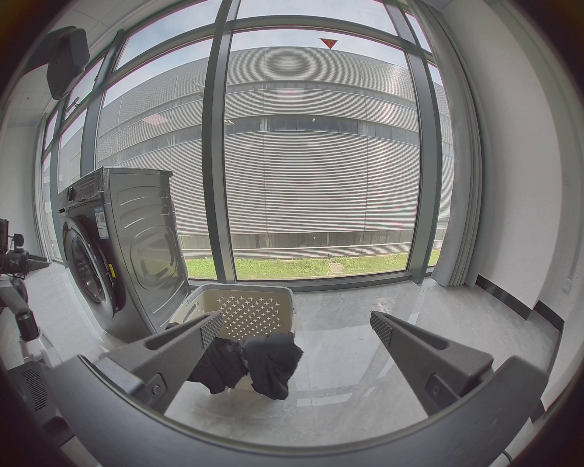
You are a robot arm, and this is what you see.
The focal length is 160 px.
which of point (291,128) and point (404,233) does the camera see from farther away Answer: Point (404,233).
What is the true 3D distance from point (405,277) to point (291,128)? Roughly is fine. Answer: Approximately 1407 mm.
Depth to point (347,245), please. Roughly is fine. Answer: Approximately 1102 mm.
Would point (289,218) be more than 500 mm from the camera in this shot? Answer: Yep.
